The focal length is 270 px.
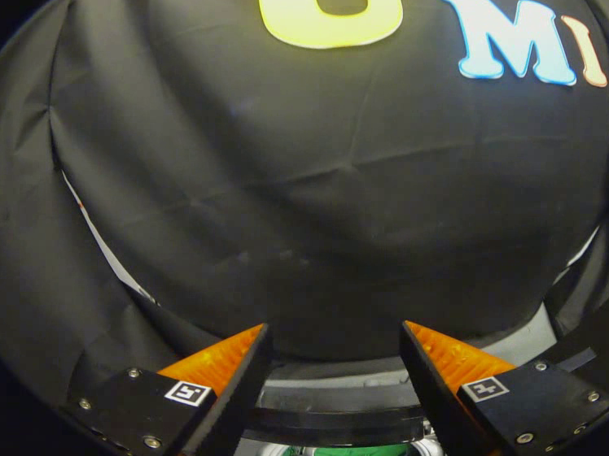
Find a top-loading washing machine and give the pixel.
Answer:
(373, 382)

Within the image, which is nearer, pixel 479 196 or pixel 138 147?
pixel 138 147

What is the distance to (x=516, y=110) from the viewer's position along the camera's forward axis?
415 mm

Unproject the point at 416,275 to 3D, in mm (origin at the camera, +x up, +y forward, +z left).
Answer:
(-145, 634, -284)

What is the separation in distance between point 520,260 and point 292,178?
746 mm

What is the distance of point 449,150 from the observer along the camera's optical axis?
1.595ft

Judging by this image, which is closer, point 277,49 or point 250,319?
point 277,49

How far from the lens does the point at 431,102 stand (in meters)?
0.44

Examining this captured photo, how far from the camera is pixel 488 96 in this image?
16.25 inches

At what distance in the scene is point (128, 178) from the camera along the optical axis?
43.4cm

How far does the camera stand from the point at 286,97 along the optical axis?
428 millimetres

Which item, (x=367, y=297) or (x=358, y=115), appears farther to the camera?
(x=367, y=297)

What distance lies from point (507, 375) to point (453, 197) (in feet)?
1.86

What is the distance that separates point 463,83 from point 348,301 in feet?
2.17

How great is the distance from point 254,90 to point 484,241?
2.241 feet

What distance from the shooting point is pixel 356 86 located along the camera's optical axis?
1.396ft

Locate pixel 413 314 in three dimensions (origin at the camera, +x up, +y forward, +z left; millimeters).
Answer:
(-300, 709, -314)

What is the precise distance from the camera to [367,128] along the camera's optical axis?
0.46 m
